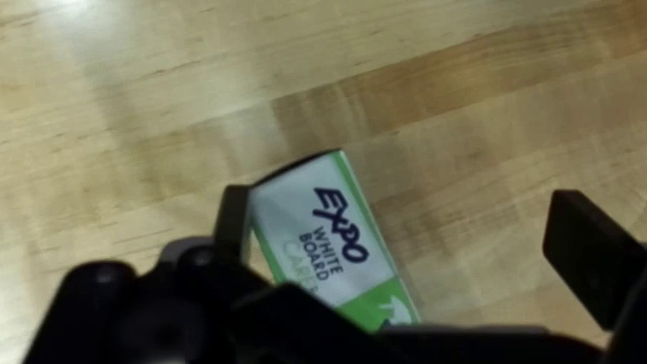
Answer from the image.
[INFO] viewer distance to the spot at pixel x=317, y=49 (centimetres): 22.9
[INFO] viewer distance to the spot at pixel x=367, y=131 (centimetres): 23.0
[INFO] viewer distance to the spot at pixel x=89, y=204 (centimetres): 22.1
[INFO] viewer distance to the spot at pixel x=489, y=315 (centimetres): 23.2
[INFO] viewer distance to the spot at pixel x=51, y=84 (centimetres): 22.1
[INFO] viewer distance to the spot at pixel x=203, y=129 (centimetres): 22.5
